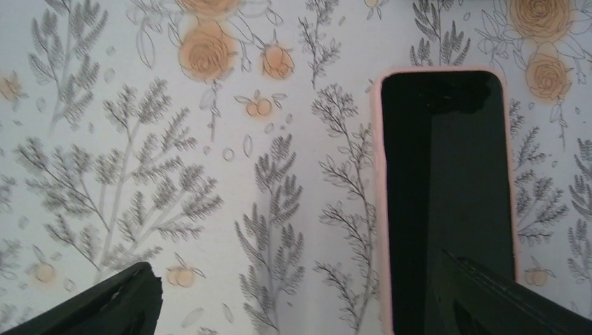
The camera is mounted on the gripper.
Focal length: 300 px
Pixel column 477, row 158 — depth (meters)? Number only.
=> 0.162
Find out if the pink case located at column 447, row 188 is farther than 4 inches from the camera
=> Yes.
